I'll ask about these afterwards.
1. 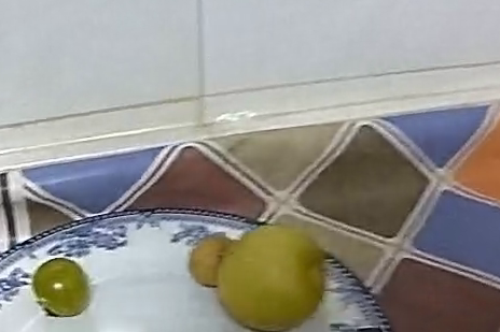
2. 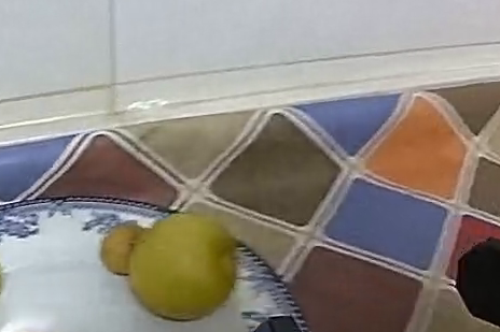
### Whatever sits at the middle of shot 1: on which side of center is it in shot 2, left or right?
left

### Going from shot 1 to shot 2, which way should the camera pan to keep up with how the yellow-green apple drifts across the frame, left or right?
left

